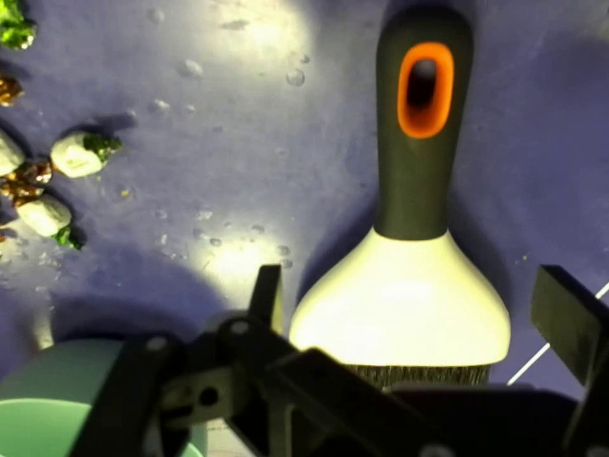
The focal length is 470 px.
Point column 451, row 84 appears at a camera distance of 18 cm.
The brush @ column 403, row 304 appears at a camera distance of 26 cm.
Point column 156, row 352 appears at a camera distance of 10 cm.
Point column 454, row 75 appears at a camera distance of 18 cm.
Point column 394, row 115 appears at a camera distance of 19 cm.
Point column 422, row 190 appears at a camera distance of 21 cm.
